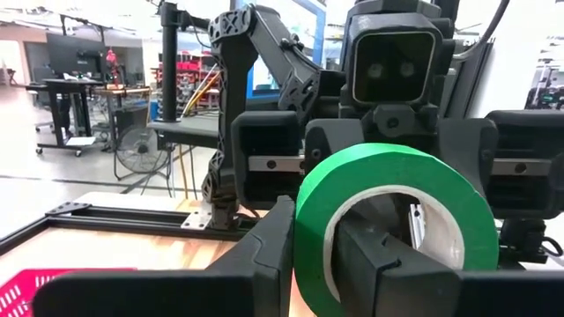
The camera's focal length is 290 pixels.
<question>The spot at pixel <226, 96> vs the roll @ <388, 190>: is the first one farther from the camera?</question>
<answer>Yes</answer>
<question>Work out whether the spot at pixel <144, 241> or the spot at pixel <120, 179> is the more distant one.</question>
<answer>It would be the spot at pixel <120, 179>.</answer>
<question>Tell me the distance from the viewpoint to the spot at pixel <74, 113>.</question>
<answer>About 147.0 in.</answer>
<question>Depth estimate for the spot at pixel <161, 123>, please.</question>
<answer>Roughly 38.1 in from the viewpoint.</answer>
